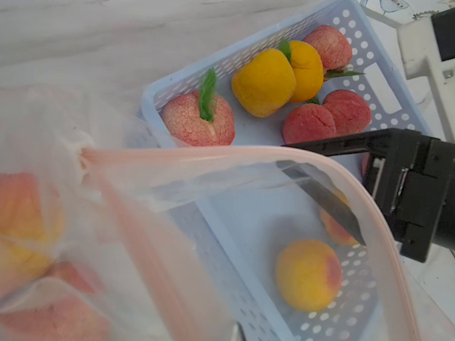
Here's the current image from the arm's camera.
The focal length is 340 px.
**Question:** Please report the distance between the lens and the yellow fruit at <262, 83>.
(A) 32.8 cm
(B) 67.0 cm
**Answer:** (A)

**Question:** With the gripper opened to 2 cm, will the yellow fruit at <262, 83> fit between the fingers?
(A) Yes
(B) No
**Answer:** (B)

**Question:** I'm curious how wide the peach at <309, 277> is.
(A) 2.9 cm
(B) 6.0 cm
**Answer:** (B)

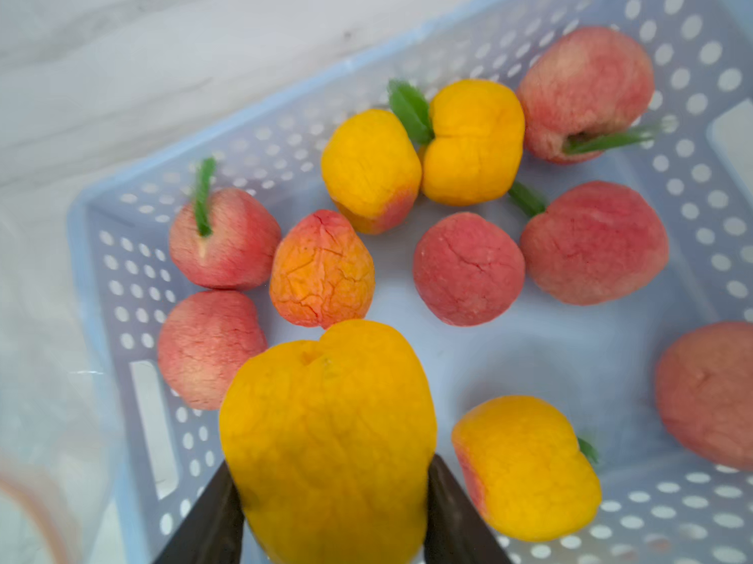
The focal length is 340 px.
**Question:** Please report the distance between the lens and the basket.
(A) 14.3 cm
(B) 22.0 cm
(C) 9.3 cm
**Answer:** (A)

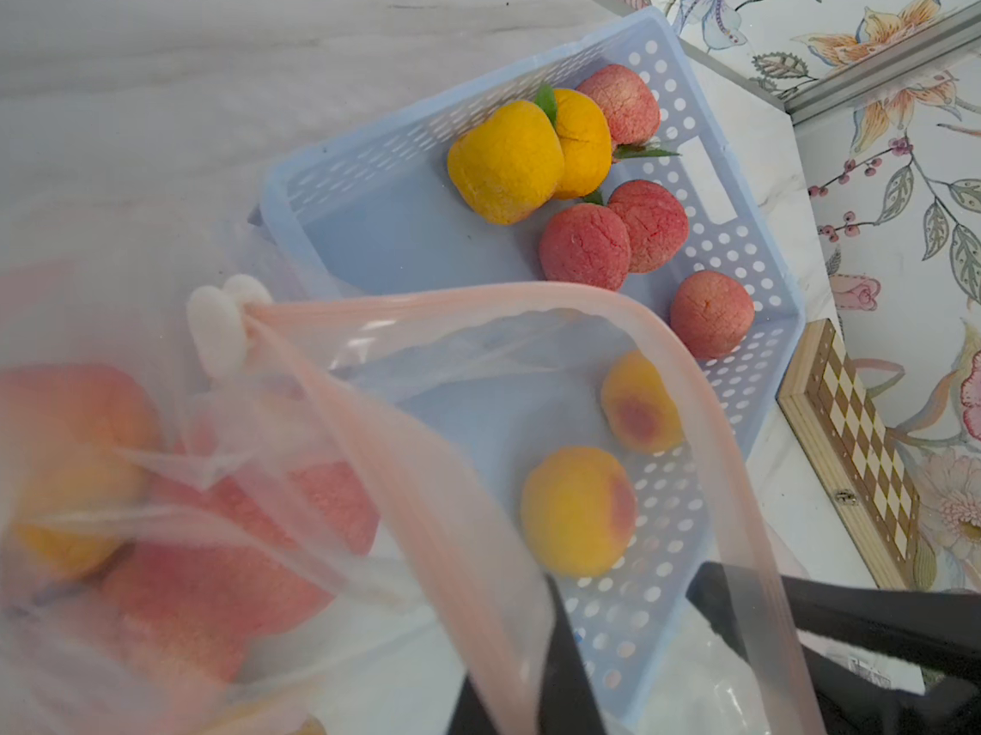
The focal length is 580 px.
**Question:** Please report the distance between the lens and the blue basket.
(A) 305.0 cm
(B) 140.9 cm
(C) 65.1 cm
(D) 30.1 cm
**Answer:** (D)

